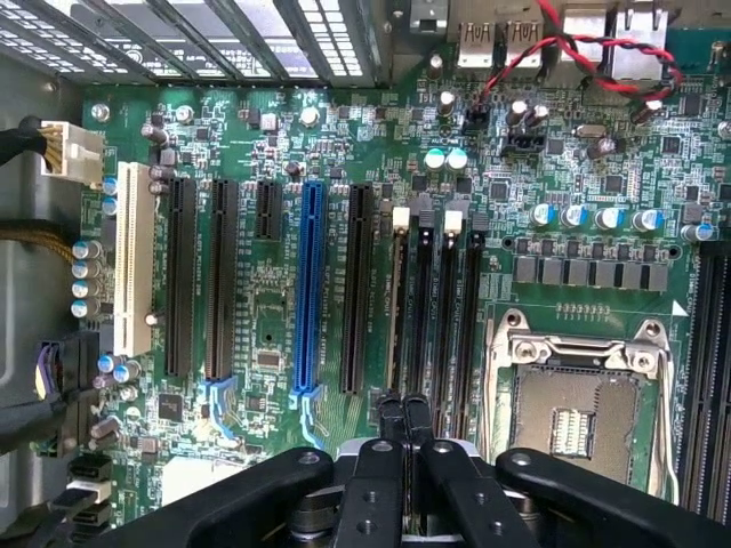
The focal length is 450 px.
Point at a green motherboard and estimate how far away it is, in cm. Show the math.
Position in the image: (529, 267)
Endpoints: (152, 301), (696, 276)
Apparent size = √((696 - 152)² + (301 - 276)²) = 545 px
Real size ≈ 23.8 cm
Distance = focal length · real size / apparent size = 450 · 23.8 / 545 = 19.7 cm
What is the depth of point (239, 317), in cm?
20.7
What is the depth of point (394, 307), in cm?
19.3
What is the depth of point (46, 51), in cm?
17.5
